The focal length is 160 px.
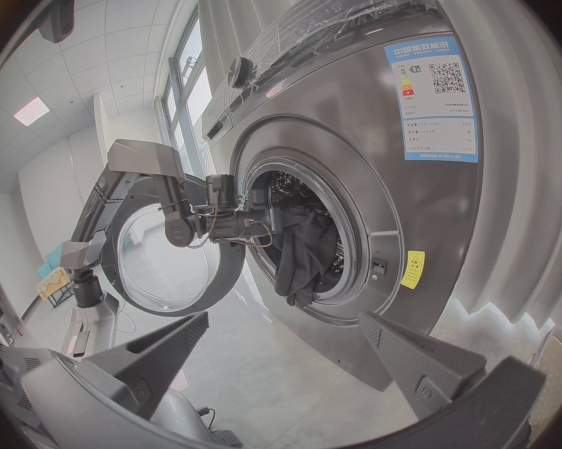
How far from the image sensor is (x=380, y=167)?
0.478ft

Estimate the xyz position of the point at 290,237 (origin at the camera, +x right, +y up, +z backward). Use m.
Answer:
(0.021, -0.027, -0.356)

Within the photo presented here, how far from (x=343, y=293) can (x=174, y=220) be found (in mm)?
325

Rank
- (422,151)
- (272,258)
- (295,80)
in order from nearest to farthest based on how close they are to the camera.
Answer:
(422,151) < (295,80) < (272,258)

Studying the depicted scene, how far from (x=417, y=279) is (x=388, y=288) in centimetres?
4.8

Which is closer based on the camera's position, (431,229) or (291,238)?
(431,229)

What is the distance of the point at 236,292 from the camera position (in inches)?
34.71

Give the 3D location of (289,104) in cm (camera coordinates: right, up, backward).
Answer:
(1.1, 16.1, -19.1)

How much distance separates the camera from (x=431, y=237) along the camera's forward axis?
126 millimetres

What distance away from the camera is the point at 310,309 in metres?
0.40

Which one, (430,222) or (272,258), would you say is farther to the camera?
(272,258)

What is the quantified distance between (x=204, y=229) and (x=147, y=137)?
13.544 feet

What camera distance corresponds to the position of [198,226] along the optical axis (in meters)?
0.28

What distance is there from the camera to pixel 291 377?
1.345 ft

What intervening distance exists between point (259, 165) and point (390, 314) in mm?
342

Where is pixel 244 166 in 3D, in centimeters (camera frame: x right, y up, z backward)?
(-8.3, 13.4, -36.2)

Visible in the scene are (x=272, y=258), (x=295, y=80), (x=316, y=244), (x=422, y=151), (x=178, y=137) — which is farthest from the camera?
(x=178, y=137)

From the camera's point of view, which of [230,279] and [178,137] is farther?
[178,137]

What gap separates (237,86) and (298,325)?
66.2 cm

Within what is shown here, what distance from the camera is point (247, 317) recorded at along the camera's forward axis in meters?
0.70

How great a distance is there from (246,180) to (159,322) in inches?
38.46

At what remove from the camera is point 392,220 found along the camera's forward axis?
0.16 m

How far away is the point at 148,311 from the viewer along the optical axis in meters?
0.34
